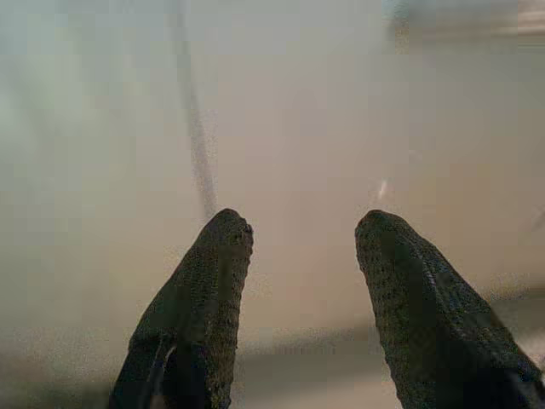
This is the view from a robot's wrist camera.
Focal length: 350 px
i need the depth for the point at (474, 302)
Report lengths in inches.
2.5 in
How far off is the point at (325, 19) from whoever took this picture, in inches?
10.6 in
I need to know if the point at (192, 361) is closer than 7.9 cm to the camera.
Yes
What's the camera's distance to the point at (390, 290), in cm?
7.7 cm
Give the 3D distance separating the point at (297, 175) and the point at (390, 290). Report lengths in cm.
30.8 cm
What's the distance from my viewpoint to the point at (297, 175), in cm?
38.0 cm
